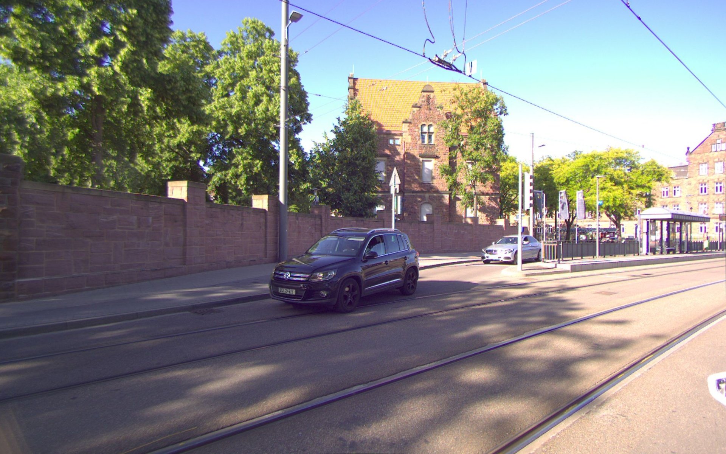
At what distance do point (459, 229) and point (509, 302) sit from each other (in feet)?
67.7

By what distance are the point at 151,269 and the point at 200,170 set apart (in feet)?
92.3

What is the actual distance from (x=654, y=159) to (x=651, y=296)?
48.7 metres

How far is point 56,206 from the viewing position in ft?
26.4

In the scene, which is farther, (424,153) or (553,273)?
(424,153)

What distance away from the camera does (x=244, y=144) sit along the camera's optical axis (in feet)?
105

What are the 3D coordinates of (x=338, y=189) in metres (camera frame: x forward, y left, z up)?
(24.18, 1.80, 2.50)

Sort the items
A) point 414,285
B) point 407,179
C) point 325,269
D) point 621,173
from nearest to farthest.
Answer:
1. point 325,269
2. point 414,285
3. point 407,179
4. point 621,173

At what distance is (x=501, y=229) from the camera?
32.5 m

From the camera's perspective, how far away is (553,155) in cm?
5935

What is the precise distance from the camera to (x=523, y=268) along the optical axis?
46.7 feet

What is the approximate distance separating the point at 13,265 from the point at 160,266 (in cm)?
330

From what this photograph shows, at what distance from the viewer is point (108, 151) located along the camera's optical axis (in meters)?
18.4

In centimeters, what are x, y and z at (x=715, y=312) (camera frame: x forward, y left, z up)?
(727, -683, -155)

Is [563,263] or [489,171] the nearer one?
[563,263]

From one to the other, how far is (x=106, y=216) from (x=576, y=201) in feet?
148

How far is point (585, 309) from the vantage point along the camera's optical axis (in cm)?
751

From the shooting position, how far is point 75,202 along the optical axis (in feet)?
27.6

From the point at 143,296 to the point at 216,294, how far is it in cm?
140

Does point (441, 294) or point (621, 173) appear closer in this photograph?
point (441, 294)

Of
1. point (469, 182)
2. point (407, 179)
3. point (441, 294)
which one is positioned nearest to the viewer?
point (441, 294)

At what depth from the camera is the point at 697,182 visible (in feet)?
248

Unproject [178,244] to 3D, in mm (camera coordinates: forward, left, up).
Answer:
(11037, 5555, -426)
